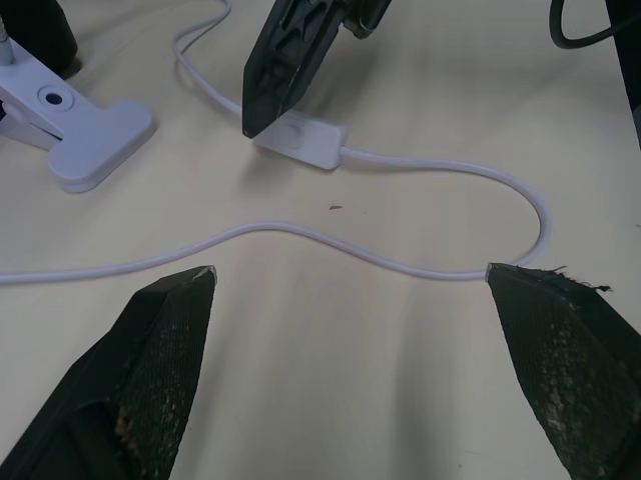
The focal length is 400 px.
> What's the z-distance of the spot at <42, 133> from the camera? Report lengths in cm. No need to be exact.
Around 23 centimetres.
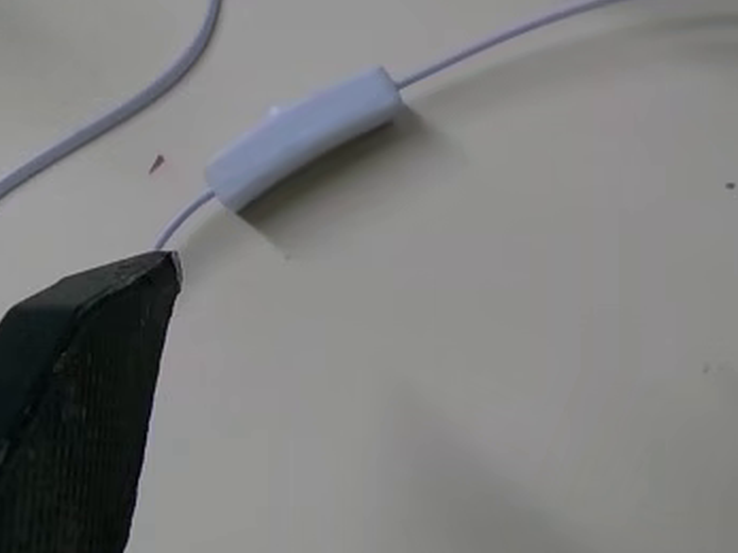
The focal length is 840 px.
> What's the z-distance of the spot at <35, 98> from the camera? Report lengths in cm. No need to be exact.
Around 28 centimetres.
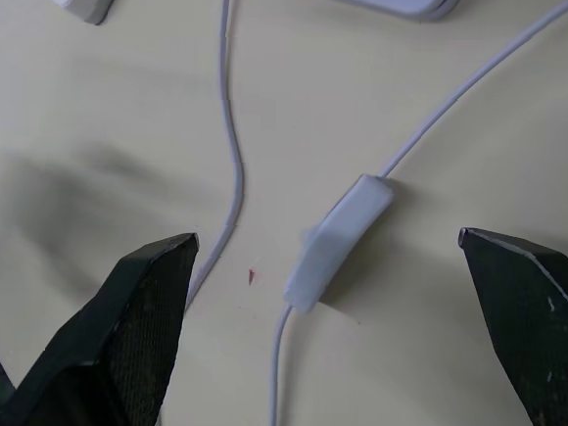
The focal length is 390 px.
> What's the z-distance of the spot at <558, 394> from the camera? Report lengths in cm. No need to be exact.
Around 6 centimetres.
